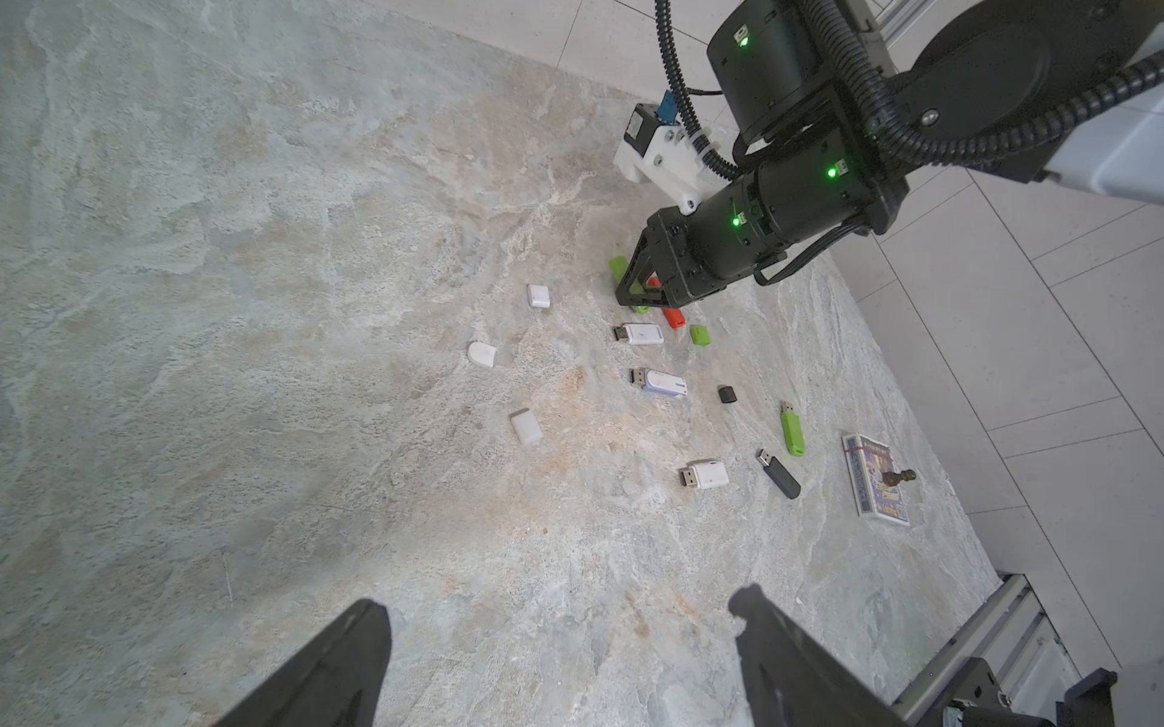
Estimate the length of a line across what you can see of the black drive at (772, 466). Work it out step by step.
Real size ≈ 5.4 cm
Edge pixels: (759, 450), (797, 497)
Apparent size = sqrt((797 - 759)^2 + (497 - 450)^2) = 60 px
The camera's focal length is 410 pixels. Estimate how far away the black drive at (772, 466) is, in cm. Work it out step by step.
Distance = focal length * real size / apparent size = 410 * 5.4 / 60 = 36.9 cm
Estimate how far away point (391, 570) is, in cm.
22.1
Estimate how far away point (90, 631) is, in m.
0.165
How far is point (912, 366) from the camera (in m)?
0.622
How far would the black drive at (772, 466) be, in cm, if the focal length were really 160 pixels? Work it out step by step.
Distance = focal length * real size / apparent size = 160 * 5.4 / 60 = 14.4 cm
